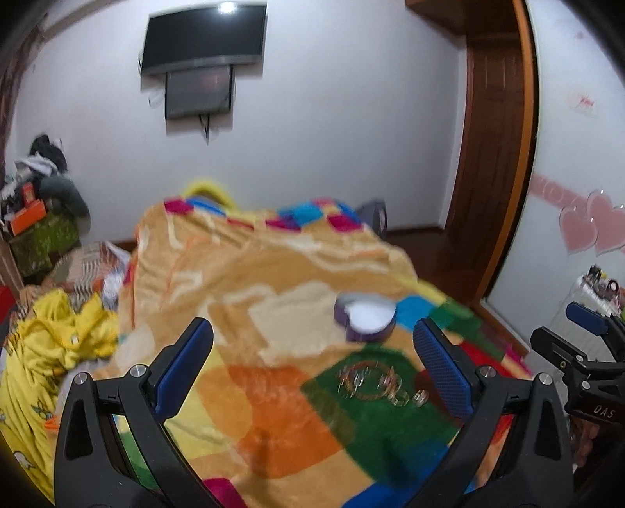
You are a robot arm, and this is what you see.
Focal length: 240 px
grip width for the purple heart-shaped box at (365, 319) (centimetres):
9.7
depth of the purple heart-shaped box at (365, 319) (centimetres):
34.8
estimated depth of the patchwork blanket at (273, 395) (centimetres):
21.8
